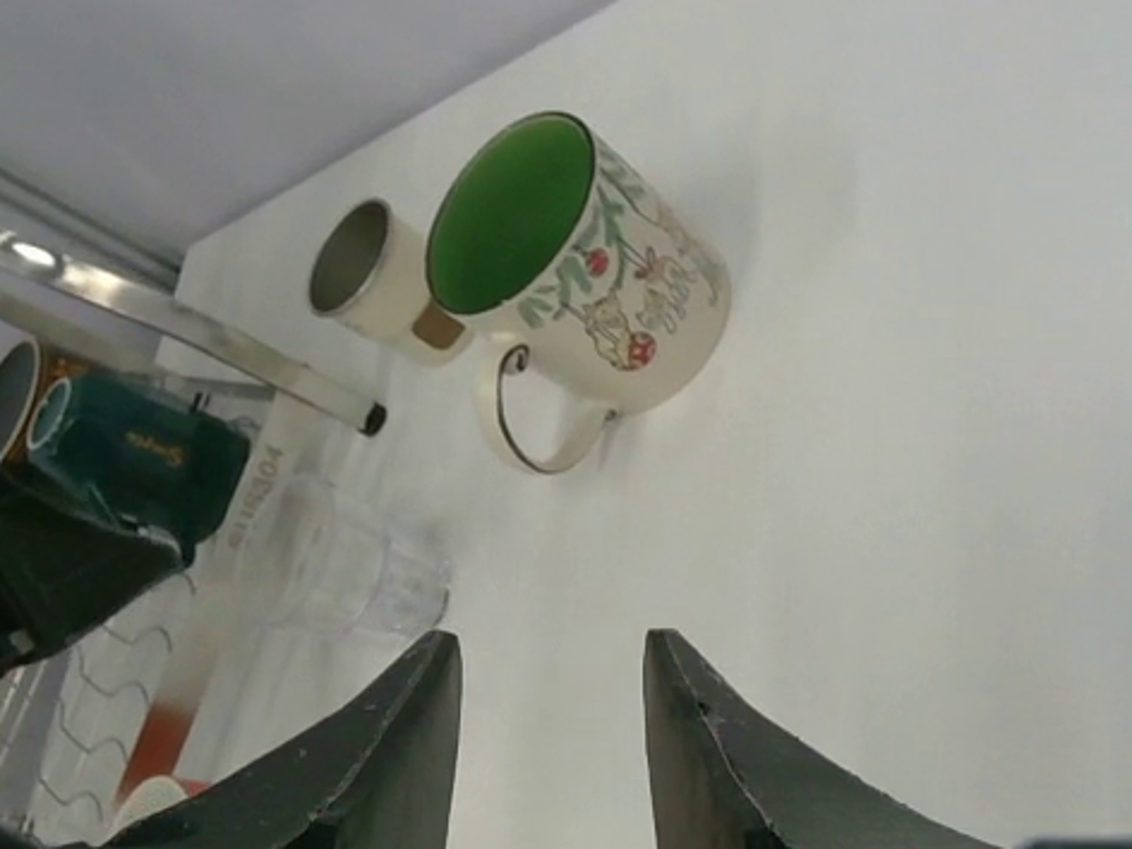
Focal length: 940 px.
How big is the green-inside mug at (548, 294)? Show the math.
Physical span ≈ 14.2 cm
Edge pixels: (447, 193), (657, 403)
Apparent span = √((657 - 447)² + (403 - 193)²) = 297 px
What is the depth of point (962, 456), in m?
0.354
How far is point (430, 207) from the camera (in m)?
0.670
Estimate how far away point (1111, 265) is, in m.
0.342
